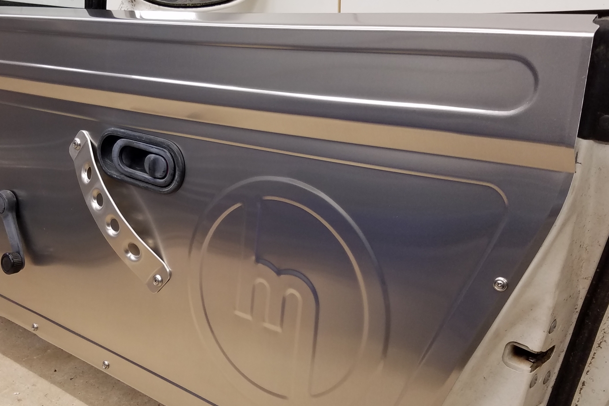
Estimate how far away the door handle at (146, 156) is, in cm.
67.3
